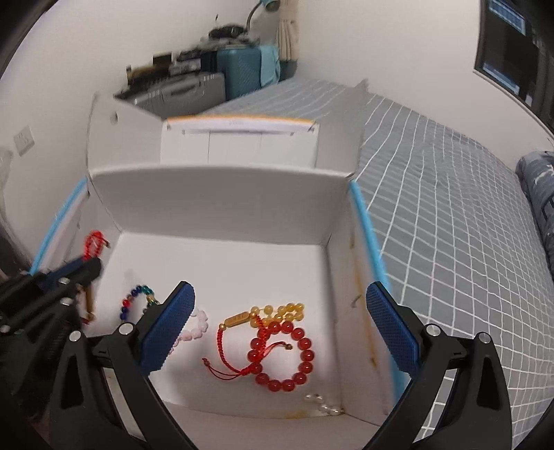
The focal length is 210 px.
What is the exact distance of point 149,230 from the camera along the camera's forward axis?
270mm

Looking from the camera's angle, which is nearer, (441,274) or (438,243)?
(441,274)

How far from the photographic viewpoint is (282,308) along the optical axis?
22.2cm

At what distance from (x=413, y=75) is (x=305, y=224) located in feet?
3.51

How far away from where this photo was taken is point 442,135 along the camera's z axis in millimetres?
715

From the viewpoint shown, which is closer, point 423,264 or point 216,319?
point 216,319

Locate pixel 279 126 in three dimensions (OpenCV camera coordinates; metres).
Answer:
(-0.006, -0.202, 0.402)

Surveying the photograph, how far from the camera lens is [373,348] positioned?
0.13m

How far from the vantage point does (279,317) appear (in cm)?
21.5

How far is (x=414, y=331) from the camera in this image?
0.212ft

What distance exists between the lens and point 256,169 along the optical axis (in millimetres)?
203

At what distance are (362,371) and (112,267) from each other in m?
0.33

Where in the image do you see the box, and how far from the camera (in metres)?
[222, 204], 0.236 metres

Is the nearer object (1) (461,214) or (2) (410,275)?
(2) (410,275)

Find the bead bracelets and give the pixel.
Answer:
(282, 357)

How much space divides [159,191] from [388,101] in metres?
1.08

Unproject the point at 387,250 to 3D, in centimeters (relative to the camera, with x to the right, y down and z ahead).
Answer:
(16.0, 3.8, 29.8)

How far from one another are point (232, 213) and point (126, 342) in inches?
7.92

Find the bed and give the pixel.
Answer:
(450, 215)

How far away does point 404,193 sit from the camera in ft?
1.39
